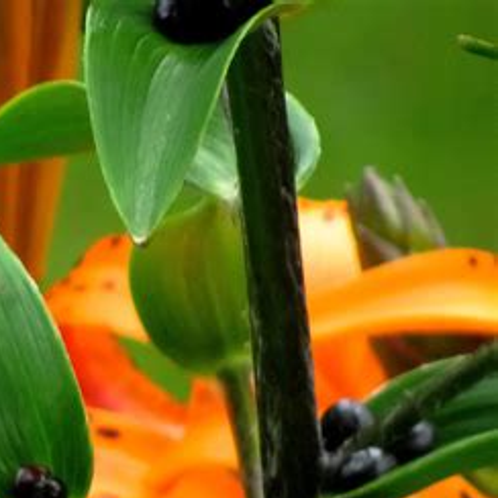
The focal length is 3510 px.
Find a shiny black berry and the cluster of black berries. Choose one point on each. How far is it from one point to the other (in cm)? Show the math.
Shiny black berry: at (362, 468), depth ≈ 45.0 cm
Cluster of black berries: at (370, 454), depth ≈ 45.2 cm
Difference in the image plane ≈ 0.2 cm
Depth difference = 45.2 - 45.0 = 0.2 cm
Distance = √(difference in the image plane² + depth difference²) = √(0.2² + 0.2²) = 0.3 cm
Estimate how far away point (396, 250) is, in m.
0.52
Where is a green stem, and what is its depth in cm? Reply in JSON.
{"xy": [247, 445], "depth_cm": 49.4}
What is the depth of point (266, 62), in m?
0.43
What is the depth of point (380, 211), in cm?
51.2
